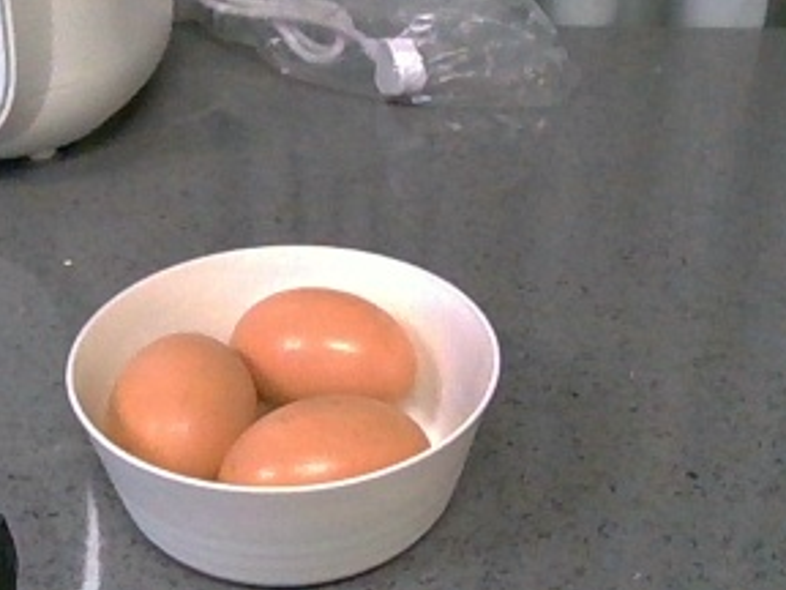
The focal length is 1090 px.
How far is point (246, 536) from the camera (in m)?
0.269
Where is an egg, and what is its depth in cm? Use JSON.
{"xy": [328, 438], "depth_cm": 27.8}
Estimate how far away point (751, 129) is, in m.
0.570
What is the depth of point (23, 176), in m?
0.527
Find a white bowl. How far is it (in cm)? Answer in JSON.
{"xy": [339, 528], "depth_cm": 27.0}
